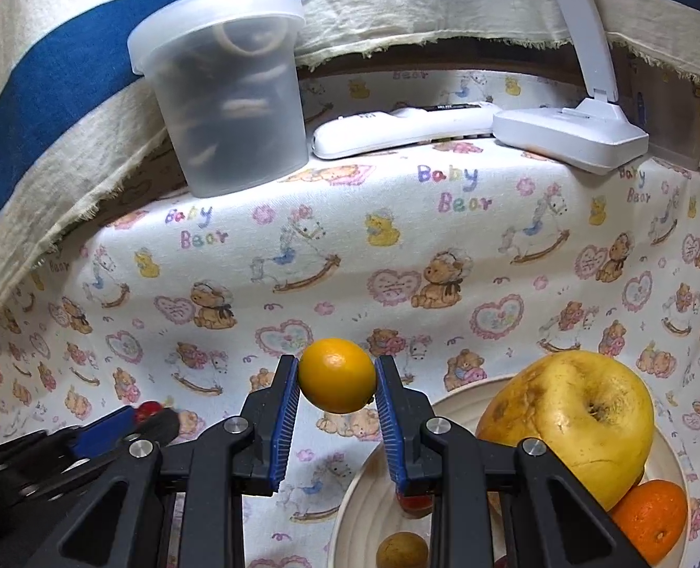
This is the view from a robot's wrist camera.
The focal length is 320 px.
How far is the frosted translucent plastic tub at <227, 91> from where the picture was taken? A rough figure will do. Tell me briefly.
Somewhere near 5 inches.
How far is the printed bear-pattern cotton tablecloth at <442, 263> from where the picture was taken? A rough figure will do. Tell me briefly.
Somewhere near 6 inches.
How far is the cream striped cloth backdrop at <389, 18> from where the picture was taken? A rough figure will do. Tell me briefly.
Somewhere near 5 inches.
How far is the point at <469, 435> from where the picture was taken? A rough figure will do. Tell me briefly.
Somewhere near 3 inches.
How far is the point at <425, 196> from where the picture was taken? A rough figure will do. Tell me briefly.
Somewhere near 6 inches.
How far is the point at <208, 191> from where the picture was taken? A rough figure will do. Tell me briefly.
Somewhere near 6 inches.
